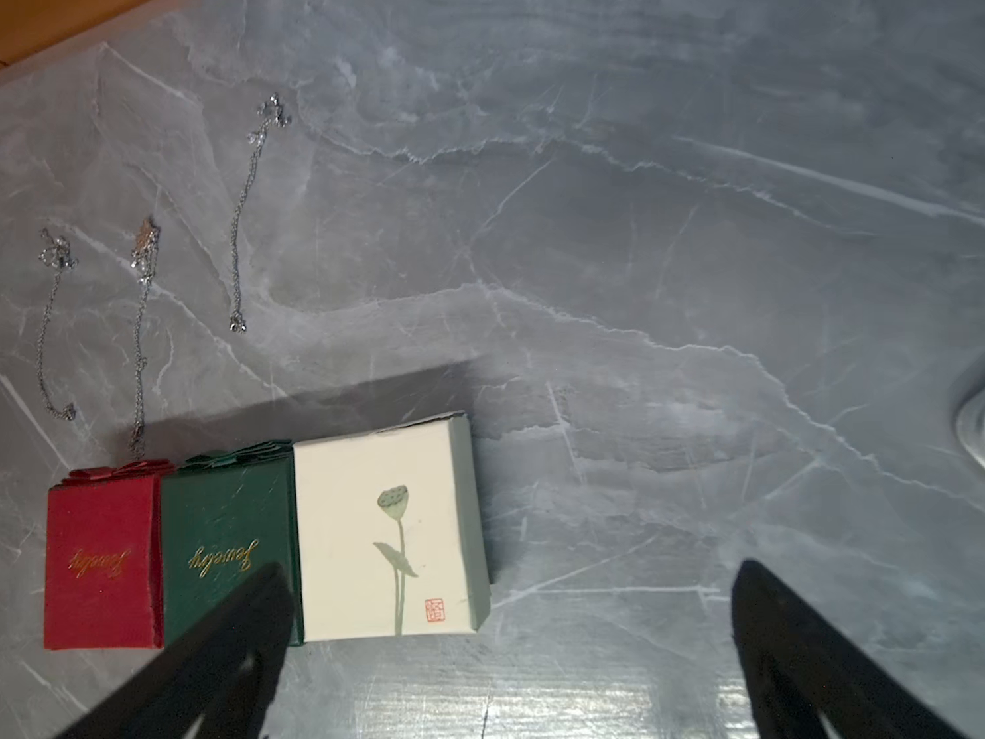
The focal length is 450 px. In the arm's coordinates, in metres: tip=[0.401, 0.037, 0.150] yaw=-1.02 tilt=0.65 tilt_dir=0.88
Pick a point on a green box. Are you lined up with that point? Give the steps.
Green box: at (225, 529)
Going straight down, the gripper lands at: (577, 479)
Gap right in the image ~ -0.181 m
Gap up in the image ~ -0.027 m
Image right, in the arm's axes = (cos(yaw), sin(yaw)) = (cos(-1.02), sin(-1.02)) = (0.523, -0.852)
Image up, in the arm's axes = (-sin(yaw), cos(yaw)) = (0.852, 0.523)
Move = gap right * image right + gap up * image up = -0.181 * (0.523, -0.852) + (-0.027) * (0.852, 0.523) = (-0.118, 0.140) m
New position = tip + move = (0.401, 0.037) + (-0.118, 0.140) = (0.283, 0.177) m
Distance to move = sqrt((-0.118)**2 + 0.140**2) = 0.183 m
Lined up (within 0.02 m)? 0.183 >= 0.02, so no
